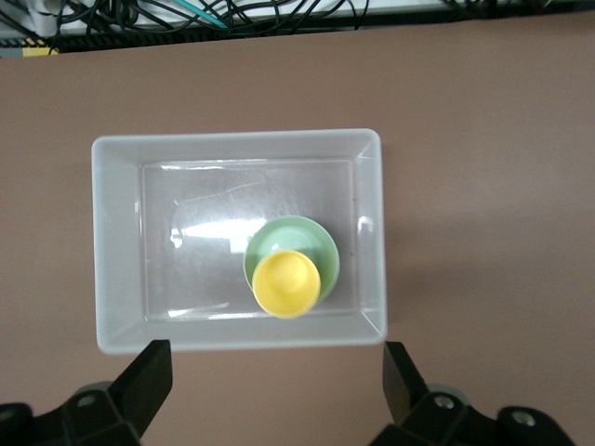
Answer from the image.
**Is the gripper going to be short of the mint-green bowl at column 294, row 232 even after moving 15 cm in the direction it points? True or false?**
True

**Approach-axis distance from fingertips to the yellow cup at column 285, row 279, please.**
Approximately 0.260 m.

